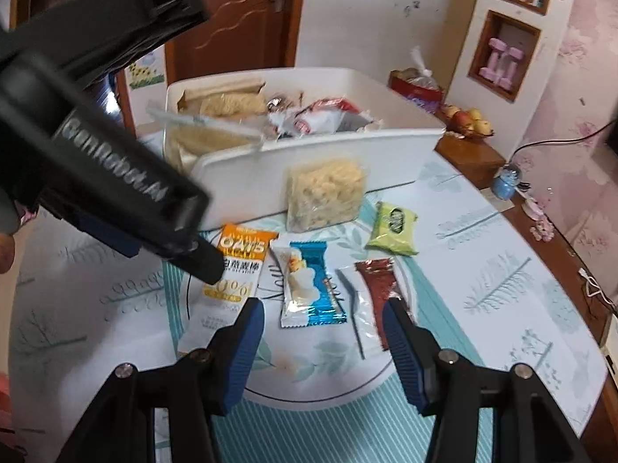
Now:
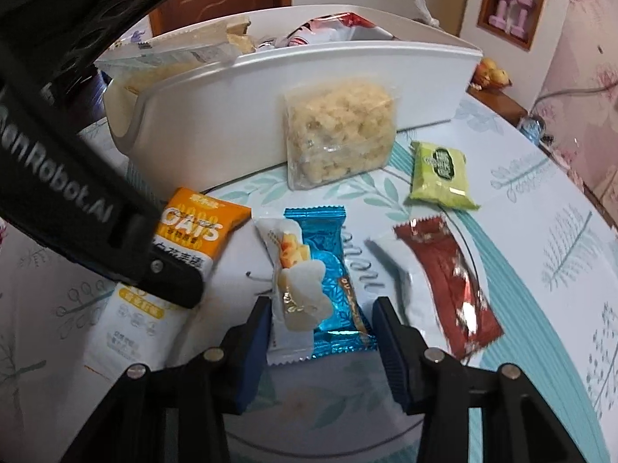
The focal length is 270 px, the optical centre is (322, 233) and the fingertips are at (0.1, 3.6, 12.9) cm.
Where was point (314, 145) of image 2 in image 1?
[306, 204]
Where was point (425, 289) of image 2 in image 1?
[369, 304]
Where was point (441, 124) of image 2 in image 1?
[405, 185]
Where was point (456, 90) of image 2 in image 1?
[417, 161]
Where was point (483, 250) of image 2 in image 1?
[418, 283]
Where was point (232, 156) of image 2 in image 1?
[252, 205]
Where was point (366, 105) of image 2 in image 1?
[344, 180]
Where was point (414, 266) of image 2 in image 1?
[364, 289]
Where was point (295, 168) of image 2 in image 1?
[292, 218]
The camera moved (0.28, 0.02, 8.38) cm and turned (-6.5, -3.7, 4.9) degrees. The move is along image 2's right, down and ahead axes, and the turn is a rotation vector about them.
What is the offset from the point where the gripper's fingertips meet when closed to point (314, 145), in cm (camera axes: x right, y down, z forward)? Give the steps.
In image 1: (306, 204)
Lens distortion: too large to triangulate
Depth by eye: about 15.1 cm
Right of the camera: about -0.5 cm
Down from the camera: about -5.1 cm
Offset = (right, down, depth) - fingertips = (-0.5, -5.1, 15.1) - (0.1, 3.6, 12.9) = (-0.6, -8.7, 2.2) cm
Would closing now pinch that exact spot? no
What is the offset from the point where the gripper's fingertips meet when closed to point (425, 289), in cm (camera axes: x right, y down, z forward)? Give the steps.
In image 1: (369, 304)
Lens distortion: too large to triangulate
Depth by eye: about 12.5 cm
Right of the camera: about 5.1 cm
Down from the camera: about 2.8 cm
Offset = (right, down, depth) - fingertips = (5.1, 2.8, 12.5) - (0.1, 3.6, 12.9) = (5.0, -0.8, -0.4) cm
Would closing now pinch that exact spot? maybe
